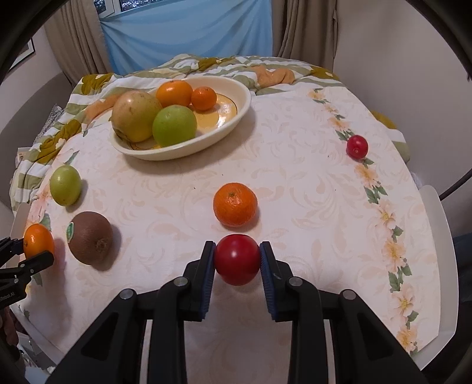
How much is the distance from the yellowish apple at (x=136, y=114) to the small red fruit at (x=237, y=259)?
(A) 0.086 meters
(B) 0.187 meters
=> (B)
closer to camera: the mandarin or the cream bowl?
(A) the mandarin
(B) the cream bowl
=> (A)
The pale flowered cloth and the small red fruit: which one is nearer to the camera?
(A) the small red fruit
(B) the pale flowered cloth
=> (A)
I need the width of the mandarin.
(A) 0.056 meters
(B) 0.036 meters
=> (B)
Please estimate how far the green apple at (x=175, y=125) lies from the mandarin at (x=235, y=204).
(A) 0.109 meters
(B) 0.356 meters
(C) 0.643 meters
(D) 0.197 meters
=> (A)
